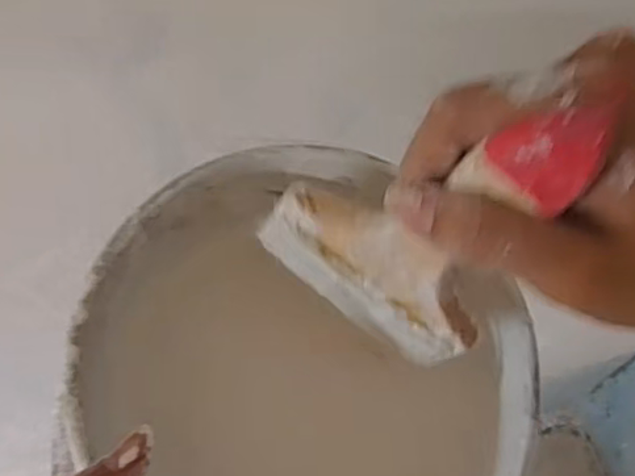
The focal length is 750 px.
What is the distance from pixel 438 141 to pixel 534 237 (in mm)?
39

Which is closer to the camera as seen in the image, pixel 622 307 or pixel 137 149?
pixel 622 307

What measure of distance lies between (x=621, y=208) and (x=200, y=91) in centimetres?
24.5

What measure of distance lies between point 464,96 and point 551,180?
1.36 inches

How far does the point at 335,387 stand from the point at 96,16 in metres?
0.232

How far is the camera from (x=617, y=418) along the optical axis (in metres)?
1.669

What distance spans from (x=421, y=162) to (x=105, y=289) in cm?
15.3

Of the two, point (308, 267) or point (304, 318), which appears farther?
point (304, 318)

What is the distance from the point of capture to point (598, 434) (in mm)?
1795

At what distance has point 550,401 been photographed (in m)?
1.867

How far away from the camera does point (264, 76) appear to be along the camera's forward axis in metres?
0.382

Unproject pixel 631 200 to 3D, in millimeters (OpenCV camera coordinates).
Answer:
(82, -10, 192)

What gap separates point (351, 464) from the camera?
0.429m

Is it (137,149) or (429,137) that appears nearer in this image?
(429,137)

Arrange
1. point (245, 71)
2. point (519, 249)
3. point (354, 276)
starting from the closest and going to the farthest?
point (519, 249) → point (354, 276) → point (245, 71)

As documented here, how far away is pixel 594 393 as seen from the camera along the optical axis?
68.85 inches

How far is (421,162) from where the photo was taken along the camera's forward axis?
21.8cm

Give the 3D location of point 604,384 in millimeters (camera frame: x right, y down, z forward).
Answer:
(658, 337, 1695)

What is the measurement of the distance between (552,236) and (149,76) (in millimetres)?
234

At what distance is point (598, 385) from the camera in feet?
5.626

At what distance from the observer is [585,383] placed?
1.757m

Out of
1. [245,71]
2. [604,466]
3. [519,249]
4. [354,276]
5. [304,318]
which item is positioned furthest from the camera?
[604,466]

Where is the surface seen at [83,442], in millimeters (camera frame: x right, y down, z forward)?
(-87, 76, 283)
